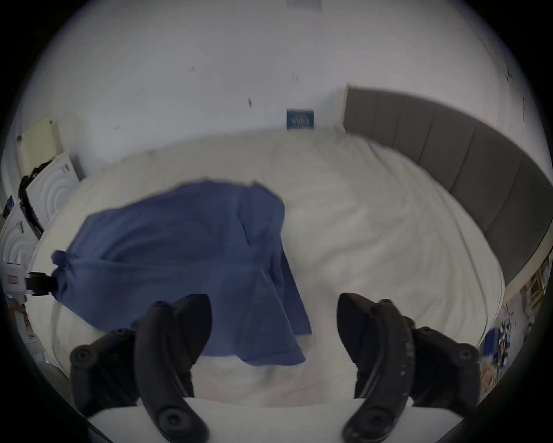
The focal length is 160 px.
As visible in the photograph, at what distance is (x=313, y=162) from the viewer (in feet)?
1.488

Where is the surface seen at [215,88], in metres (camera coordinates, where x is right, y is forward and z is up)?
(-0.357, 0.703, 0.773)

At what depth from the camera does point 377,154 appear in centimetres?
50.1

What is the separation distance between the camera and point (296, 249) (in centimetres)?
24.5

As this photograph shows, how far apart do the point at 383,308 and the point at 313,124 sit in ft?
3.686

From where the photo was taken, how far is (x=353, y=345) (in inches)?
2.69

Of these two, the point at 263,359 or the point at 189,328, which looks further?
the point at 263,359

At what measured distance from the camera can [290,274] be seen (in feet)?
0.666

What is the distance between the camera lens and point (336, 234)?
0.263 meters

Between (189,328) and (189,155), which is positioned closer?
(189,328)

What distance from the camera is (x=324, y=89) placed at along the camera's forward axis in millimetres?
779

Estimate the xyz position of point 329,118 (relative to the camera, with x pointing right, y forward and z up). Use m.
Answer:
(0.355, 0.917, 0.691)

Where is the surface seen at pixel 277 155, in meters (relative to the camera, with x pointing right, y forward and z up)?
(0.004, 0.495, 0.211)

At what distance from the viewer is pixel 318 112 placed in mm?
887

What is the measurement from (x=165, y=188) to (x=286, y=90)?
2.887 ft

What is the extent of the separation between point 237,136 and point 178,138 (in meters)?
0.491

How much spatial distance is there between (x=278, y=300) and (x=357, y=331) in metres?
0.112

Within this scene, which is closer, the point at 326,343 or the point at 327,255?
the point at 326,343

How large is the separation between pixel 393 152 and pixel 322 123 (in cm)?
62.2

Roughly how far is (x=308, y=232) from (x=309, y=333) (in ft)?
0.516

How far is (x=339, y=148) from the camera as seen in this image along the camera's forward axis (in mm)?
548

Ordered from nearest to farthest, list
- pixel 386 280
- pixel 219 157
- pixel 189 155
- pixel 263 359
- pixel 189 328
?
pixel 189 328
pixel 263 359
pixel 386 280
pixel 219 157
pixel 189 155

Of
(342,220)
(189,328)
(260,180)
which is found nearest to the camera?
(189,328)
